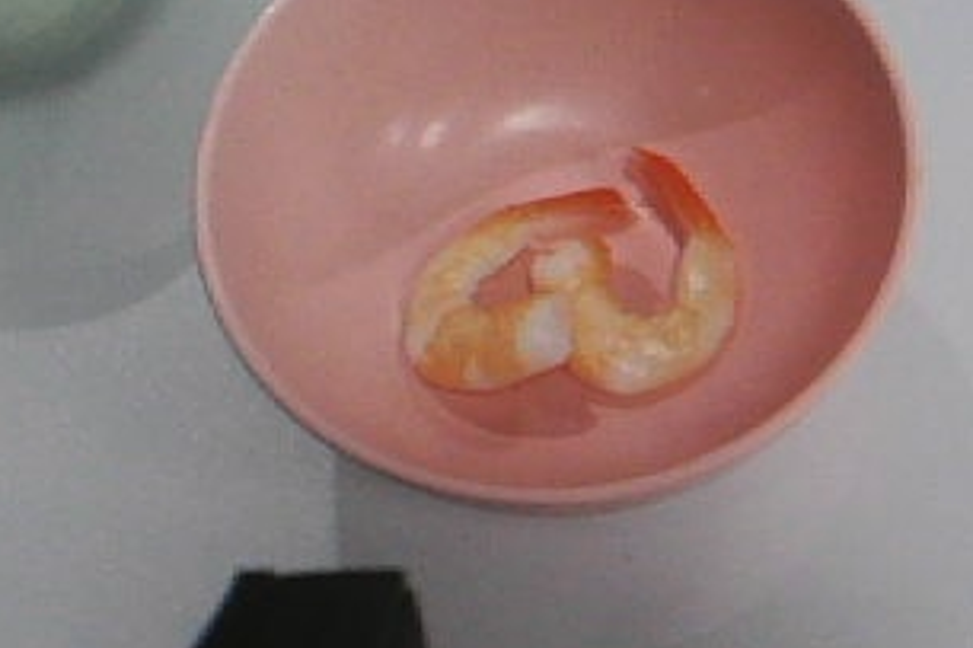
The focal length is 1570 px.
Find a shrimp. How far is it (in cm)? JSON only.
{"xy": [467, 346], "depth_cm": 32.0}
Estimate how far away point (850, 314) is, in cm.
28.7
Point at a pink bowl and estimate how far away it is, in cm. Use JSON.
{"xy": [515, 30], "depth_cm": 34.0}
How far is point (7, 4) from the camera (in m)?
0.32
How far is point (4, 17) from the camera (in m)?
0.32
